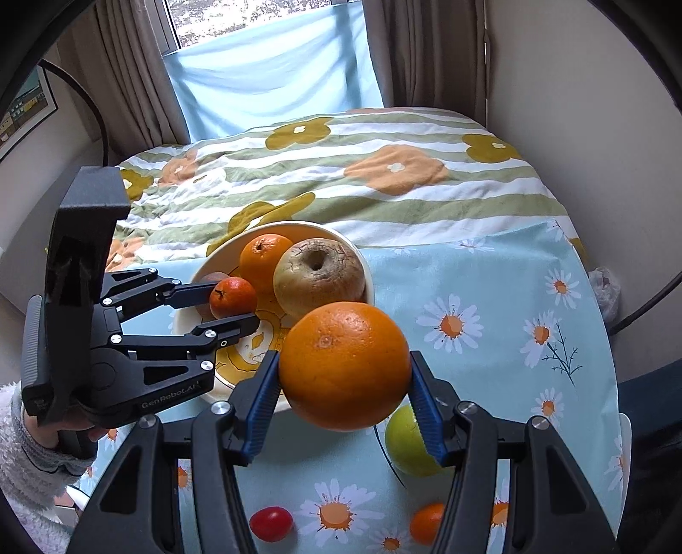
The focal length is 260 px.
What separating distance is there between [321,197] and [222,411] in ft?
1.912

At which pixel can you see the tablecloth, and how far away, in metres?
(489, 299), 0.228 metres

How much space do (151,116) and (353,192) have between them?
1315mm

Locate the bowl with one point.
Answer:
(183,327)

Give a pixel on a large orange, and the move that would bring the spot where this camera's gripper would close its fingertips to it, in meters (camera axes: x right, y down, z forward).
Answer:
[346, 365], offset (0.000, -0.011, -0.042)

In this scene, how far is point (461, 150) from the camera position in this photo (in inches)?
27.39

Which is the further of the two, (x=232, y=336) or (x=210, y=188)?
(x=210, y=188)

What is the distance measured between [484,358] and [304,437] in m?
0.165

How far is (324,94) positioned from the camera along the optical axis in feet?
3.602

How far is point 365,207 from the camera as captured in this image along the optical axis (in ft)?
1.911

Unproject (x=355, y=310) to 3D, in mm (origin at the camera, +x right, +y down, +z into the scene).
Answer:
(5, 8, 104)

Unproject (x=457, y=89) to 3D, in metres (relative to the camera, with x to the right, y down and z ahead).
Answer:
(0.565, -0.993, 0.906)

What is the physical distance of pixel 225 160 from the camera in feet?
2.726

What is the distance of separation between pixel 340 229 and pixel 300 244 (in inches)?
14.23

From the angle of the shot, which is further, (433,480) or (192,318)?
(192,318)

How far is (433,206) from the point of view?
1.845 ft

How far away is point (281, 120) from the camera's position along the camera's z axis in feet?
3.906

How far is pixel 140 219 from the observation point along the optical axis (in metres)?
0.772

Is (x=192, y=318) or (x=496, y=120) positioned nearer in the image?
(x=192, y=318)

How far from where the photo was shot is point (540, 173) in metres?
0.701
